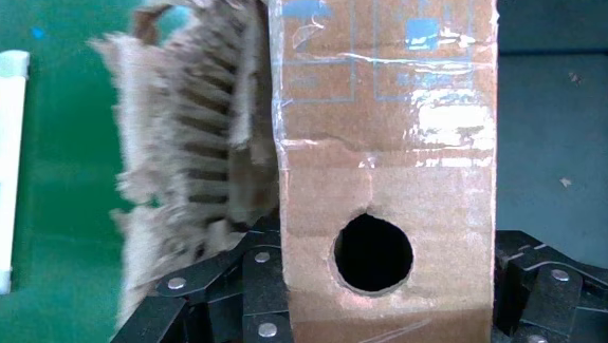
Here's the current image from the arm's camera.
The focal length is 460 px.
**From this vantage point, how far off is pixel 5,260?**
35.9 cm.

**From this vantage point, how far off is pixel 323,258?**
11.5 cm.

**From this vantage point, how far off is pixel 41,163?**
34.7 cm.

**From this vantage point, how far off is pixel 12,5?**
34.0 cm.

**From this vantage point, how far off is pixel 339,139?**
11.2 cm.

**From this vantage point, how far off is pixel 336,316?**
11.5 cm.

